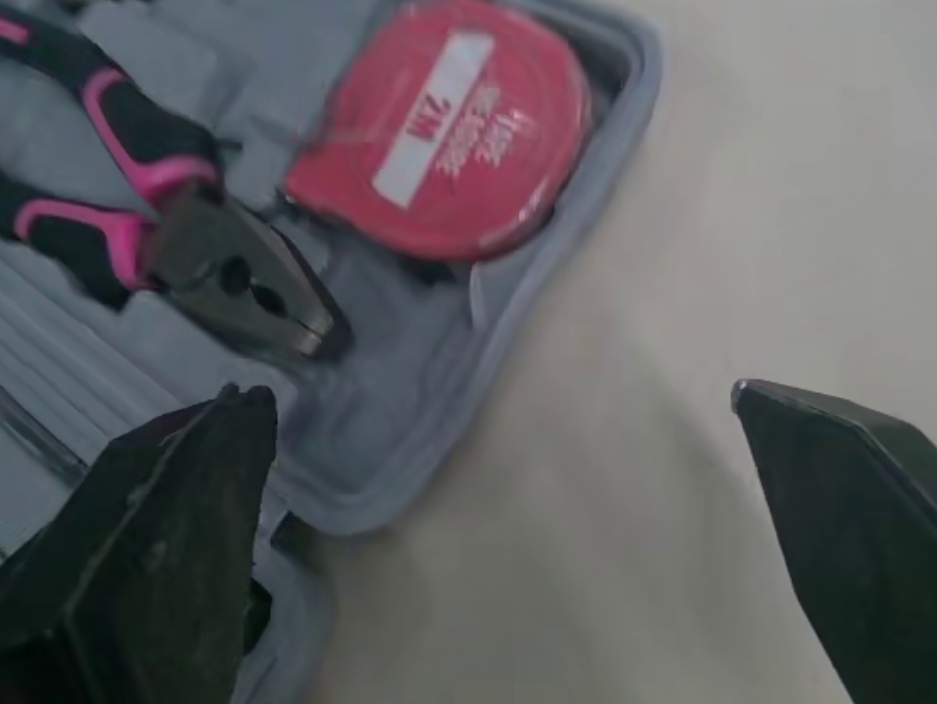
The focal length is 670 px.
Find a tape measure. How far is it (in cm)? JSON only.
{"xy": [447, 153], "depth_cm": 14.0}
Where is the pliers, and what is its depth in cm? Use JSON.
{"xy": [229, 271], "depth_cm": 14.8}
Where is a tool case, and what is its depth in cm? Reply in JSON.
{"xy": [244, 44], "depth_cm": 17.8}
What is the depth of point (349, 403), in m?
0.15
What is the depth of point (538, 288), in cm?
13.7
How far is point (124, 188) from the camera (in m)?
0.17
